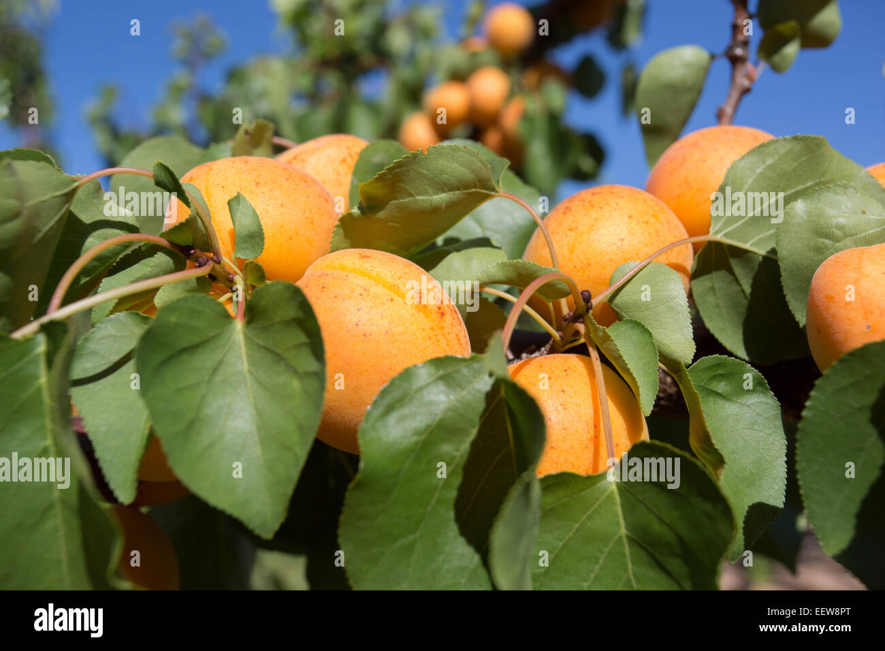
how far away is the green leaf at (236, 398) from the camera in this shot Around 17.1 cm.
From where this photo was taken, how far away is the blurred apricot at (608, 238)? Its depth is about 23.8 cm.
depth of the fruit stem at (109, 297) Maybe 17.9 cm.
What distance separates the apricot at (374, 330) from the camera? Somewhere near 19.0 cm.
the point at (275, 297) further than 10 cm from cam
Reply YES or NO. YES.
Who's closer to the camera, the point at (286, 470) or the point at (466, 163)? That's the point at (286, 470).
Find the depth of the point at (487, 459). 18.1 cm.
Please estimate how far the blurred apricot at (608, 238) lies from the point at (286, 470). It's about 12.5 cm.
